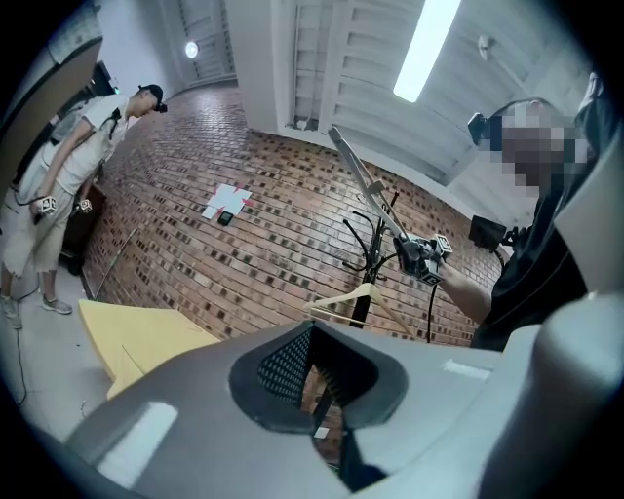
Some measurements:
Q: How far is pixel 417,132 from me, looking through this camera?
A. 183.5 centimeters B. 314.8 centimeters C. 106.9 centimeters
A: C
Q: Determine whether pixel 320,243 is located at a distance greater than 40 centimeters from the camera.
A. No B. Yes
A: B
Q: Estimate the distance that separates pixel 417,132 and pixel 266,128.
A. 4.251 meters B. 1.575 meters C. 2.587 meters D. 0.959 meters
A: B
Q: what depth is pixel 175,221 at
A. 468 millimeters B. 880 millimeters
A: B
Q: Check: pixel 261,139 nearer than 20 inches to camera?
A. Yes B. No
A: B
